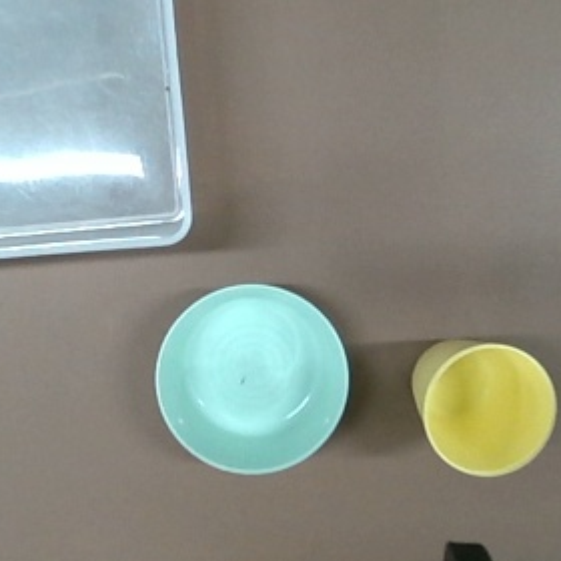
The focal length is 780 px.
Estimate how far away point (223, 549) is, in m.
0.537
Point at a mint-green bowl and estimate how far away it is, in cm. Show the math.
Location: (253, 371)
Edges: (157, 379), (347, 379)
Span in the image = 347 - 157 = 190 px
Real span: about 12.3 cm
Distance = focal length * real span / span in the image = 780 * 12.3 / 190 = 50.5 cm
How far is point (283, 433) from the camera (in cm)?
51.7
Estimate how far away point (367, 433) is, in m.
0.530
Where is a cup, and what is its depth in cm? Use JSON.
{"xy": [485, 397], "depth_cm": 51.6}
